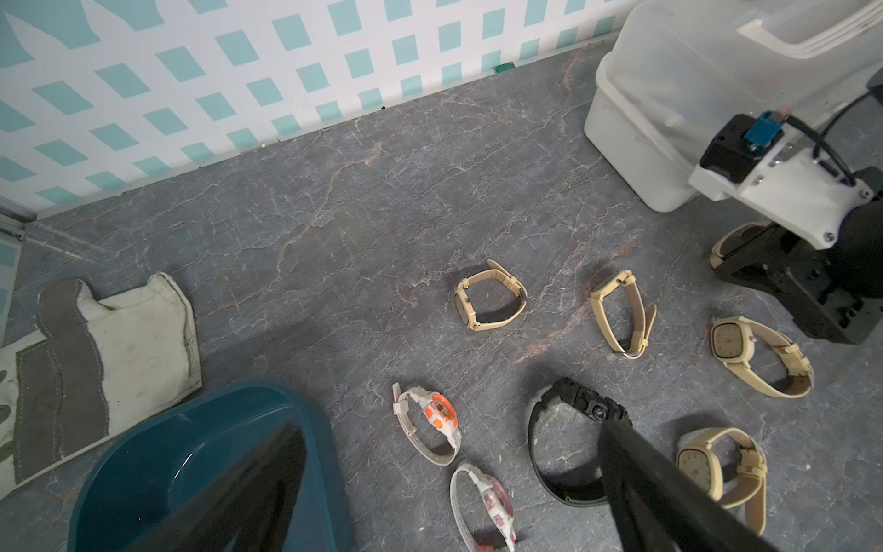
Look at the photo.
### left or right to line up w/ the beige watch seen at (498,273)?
Pretty sure it's right.

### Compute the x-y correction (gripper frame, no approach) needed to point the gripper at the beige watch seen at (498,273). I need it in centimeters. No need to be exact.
Go 5 centimeters right and 5 centimeters down.

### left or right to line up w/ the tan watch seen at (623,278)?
Pretty sure it's right.

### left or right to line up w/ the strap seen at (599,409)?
Pretty sure it's right.

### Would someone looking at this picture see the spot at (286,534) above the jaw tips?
No.

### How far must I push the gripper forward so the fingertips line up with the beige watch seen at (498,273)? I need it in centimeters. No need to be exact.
About 20 centimeters, forward only.

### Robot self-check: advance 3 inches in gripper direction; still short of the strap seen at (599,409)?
yes

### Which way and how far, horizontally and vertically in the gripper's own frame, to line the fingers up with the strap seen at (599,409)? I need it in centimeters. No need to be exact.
Shift 11 centimeters right and 10 centimeters down.

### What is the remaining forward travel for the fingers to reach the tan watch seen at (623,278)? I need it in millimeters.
179 millimeters or so.

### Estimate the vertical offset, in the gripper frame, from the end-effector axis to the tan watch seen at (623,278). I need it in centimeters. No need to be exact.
Shift 4 centimeters down.

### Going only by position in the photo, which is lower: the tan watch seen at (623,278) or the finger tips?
The finger tips are lower in the photo.

